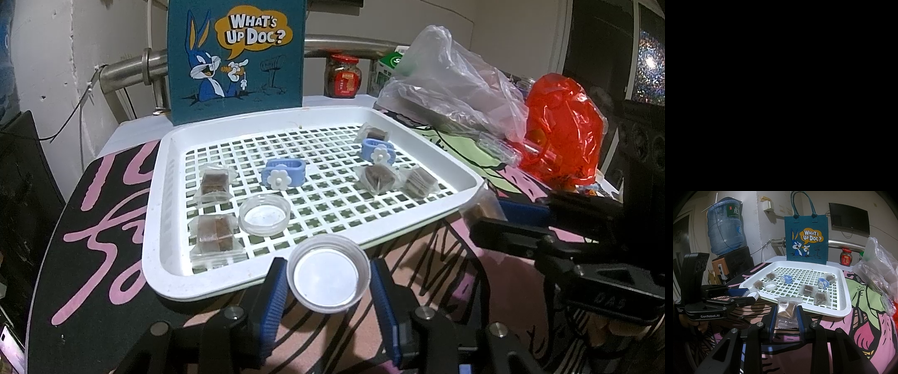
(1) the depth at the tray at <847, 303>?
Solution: The tray at <847, 303> sits about 15.2 cm away.
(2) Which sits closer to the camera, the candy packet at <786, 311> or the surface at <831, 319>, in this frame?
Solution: That's the candy packet at <786, 311>.
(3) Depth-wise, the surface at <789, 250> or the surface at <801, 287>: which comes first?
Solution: The surface at <801, 287> sits closer.
